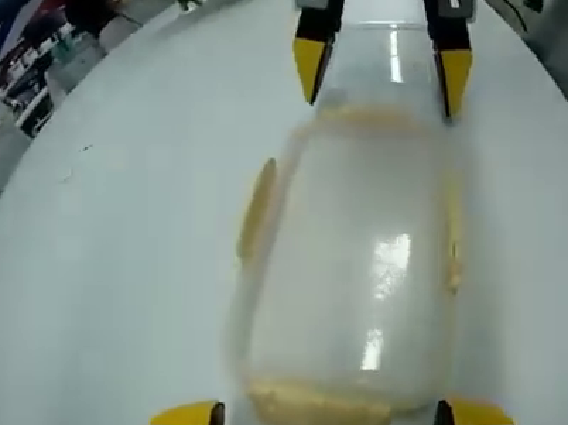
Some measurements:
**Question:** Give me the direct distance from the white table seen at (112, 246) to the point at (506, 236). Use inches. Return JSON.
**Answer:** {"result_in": 11.4}

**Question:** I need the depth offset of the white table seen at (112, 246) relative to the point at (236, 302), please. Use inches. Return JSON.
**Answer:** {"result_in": 2.7}

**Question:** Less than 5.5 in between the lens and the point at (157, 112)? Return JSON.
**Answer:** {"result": false}

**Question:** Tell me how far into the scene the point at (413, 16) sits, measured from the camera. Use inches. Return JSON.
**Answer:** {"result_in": 13.0}

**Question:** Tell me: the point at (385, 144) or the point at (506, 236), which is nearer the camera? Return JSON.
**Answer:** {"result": "point at (506, 236)"}

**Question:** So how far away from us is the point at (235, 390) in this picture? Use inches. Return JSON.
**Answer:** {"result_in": 5.3}

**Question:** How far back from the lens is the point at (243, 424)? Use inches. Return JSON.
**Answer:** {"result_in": 4.8}

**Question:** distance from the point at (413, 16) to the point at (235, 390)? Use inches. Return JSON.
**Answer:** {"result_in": 18.3}

